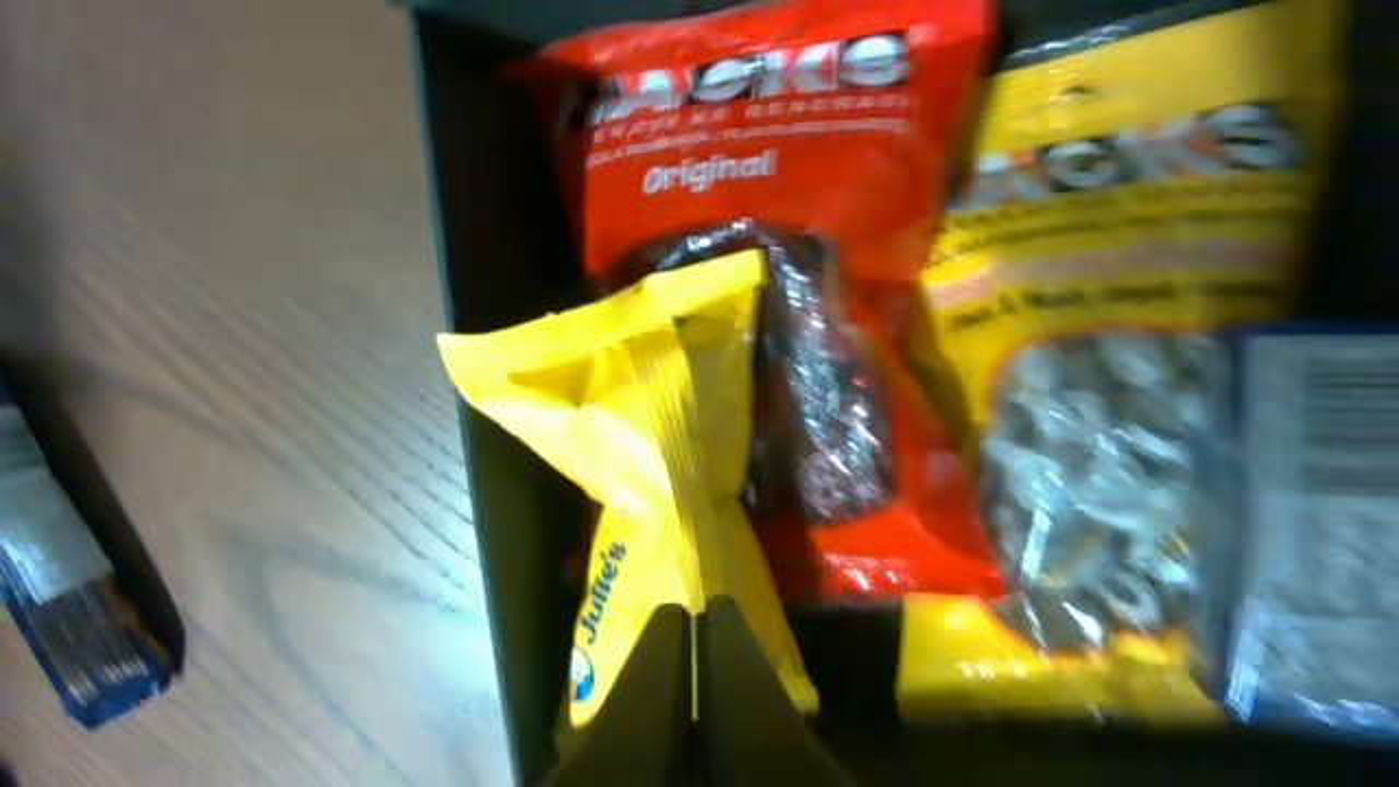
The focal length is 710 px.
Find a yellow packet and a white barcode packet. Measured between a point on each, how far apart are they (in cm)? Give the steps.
Yellow packet: at (575, 368), depth ≈ 14.2 cm
White barcode packet: at (1314, 676), depth ≈ 13.4 cm
Difference in the image plane ≈ 15.4 cm
Depth difference = 14.2 - 13.4 = 0.8 cm
Distance = √(difference in the image plane² + depth difference²) = √(15.4² + 0.8²) = 15.4 cm
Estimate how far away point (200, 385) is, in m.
0.258
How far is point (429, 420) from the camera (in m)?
0.240
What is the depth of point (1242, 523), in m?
0.139
